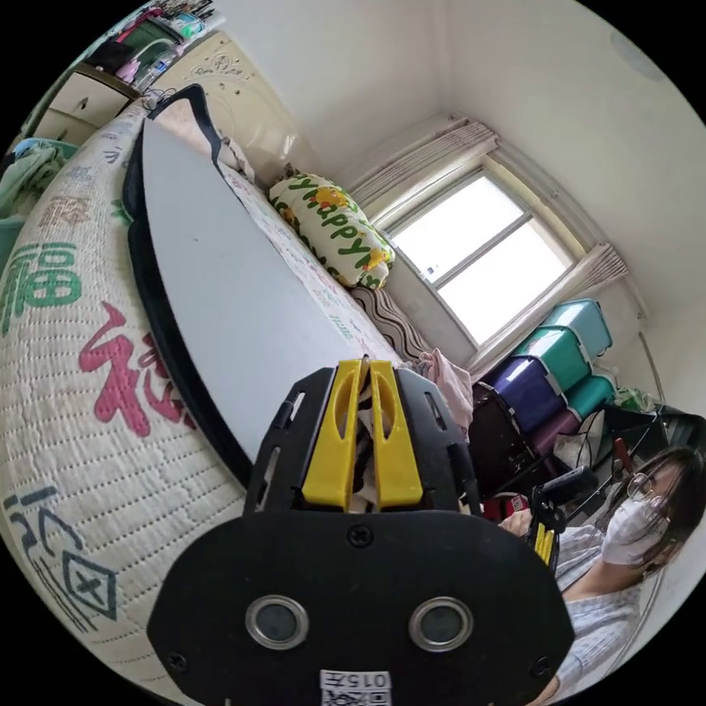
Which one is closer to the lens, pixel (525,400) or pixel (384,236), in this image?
Pixel (525,400) is closer to the camera.
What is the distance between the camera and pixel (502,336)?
Around 1.65 m.
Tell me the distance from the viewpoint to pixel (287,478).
It's about 0.07 m away.
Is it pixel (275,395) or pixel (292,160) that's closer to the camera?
The closer one is pixel (275,395).
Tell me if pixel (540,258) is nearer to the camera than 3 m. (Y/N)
Y.
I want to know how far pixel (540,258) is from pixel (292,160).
Somewhere around 2.57 m.
